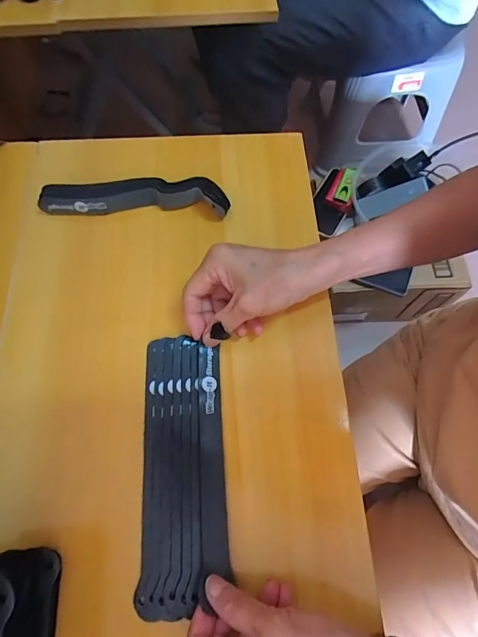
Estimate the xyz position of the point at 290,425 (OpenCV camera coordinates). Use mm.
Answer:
(43, 88, 316)

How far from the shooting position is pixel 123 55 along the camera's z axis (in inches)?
34.70

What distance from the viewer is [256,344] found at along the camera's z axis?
0.343 m

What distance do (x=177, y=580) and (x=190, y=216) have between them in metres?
0.312

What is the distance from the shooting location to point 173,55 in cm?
91.0

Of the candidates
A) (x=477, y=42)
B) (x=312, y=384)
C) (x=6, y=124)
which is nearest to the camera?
(x=312, y=384)

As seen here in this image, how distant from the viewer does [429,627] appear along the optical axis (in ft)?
1.133

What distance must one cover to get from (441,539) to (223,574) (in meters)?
0.230

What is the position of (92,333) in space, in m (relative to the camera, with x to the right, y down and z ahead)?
(-0.138, 0.014, 0.361)

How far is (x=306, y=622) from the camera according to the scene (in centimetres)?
22.1

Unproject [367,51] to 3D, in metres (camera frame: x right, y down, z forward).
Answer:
(0.234, -0.486, 0.688)

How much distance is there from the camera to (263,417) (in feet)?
1.040

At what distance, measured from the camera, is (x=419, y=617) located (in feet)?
1.127

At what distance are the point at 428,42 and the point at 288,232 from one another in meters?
0.611

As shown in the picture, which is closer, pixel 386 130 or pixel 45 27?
pixel 45 27

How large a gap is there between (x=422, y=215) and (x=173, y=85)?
0.907 metres

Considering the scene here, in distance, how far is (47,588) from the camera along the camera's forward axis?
0.259 m

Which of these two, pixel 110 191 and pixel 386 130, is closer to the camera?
pixel 110 191

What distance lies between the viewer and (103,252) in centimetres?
37.6

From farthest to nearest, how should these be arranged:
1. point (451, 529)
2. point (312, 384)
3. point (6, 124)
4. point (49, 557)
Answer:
point (6, 124) > point (451, 529) > point (312, 384) > point (49, 557)

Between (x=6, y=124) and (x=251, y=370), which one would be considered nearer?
(x=251, y=370)

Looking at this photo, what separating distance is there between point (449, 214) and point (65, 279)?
0.350 meters

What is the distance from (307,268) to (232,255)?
0.059m
